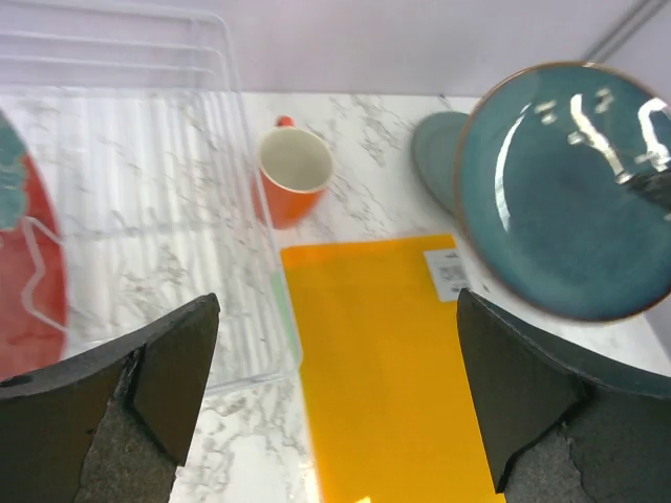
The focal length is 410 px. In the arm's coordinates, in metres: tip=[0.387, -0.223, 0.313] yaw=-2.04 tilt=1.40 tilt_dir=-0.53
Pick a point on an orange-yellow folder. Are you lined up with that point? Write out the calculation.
Orange-yellow folder: pixel (396, 439)
Where the gripper would land if it went straight down: (242, 414)
Gap right in the picture: about 0.158 m
Gap up in the picture: about -0.020 m
Picture right, in the arm's axes = (cos(yaw), sin(yaw)) = (cos(-2.04), sin(-2.04)) = (-0.452, -0.892)
Picture up, in the arm's axes = (-sin(yaw), cos(yaw)) = (0.892, -0.452)
Move = gap right * picture right + gap up * picture up = 0.158 * (-0.452, -0.892) + (-0.020) * (0.892, -0.452) = (-0.089, -0.132) m
New position = tip + move = (0.387, -0.223) + (-0.089, -0.132) = (0.298, -0.355) m
Distance to move = sqrt((-0.089)^2 + (-0.132)^2) = 0.159 m
Lined up (within 0.02 m)? 0.159 >= 0.02, so no
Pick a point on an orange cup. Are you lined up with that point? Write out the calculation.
Orange cup: pixel (295, 157)
Where the gripper would land if it went straight down: (242, 414)
Gap right in the picture: about 0.020 m
Gap up in the picture: about 0.257 m
Picture right, in the arm's axes = (cos(yaw), sin(yaw)) = (cos(-2.04), sin(-2.04)) = (-0.452, -0.892)
Picture up, in the arm's axes = (-sin(yaw), cos(yaw)) = (0.892, -0.452)
Move = gap right * picture right + gap up * picture up = 0.020 * (-0.452, -0.892) + 0.257 * (0.892, -0.452) = (0.220, -0.134) m
New position = tip + move = (0.387, -0.223) + (0.220, -0.134) = (0.607, -0.357) m
Distance to move = sqrt(0.220^2 + (-0.134)^2) = 0.258 m
Lined up (within 0.02 m)? 0.258 >= 0.02, so no
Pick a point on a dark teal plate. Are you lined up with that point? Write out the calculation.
Dark teal plate: pixel (562, 193)
Where the gripper would land if it went straight down: (242, 414)
Gap right in the picture: about 0.218 m
Gap up in the picture: about 0.151 m
Picture right, in the arm's axes = (cos(yaw), sin(yaw)) = (cos(-2.04), sin(-2.04)) = (-0.452, -0.892)
Picture up, in the arm's axes = (-sin(yaw), cos(yaw)) = (0.892, -0.452)
Move = gap right * picture right + gap up * picture up = 0.218 * (-0.452, -0.892) + 0.151 * (0.892, -0.452) = (0.036, -0.263) m
New position = tip + move = (0.387, -0.223) + (0.036, -0.263) = (0.423, -0.486) m
Distance to move = sqrt(0.036^2 + (-0.263)^2) = 0.265 m
Lined up (within 0.02 m)? 0.265 >= 0.02, so no
